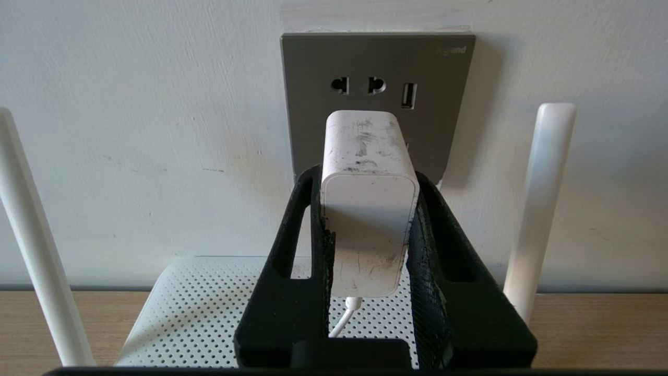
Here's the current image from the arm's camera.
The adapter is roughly 2.8 centimetres across.
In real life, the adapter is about 7.0 centimetres long.
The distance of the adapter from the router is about 17.5 centimetres.
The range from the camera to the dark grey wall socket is 16.5 centimetres.
